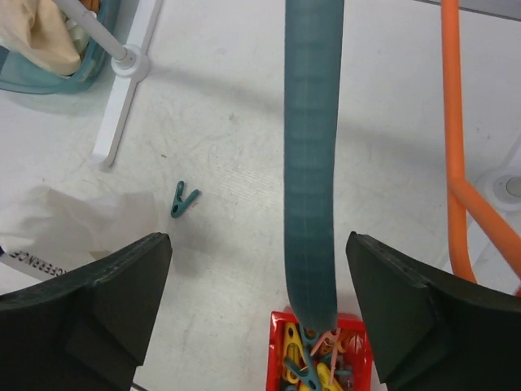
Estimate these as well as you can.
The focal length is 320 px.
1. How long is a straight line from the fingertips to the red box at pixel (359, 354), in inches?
12.5 inches
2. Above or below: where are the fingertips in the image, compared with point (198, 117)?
below
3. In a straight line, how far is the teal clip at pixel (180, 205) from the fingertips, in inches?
14.7 inches
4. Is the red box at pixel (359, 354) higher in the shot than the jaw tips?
no
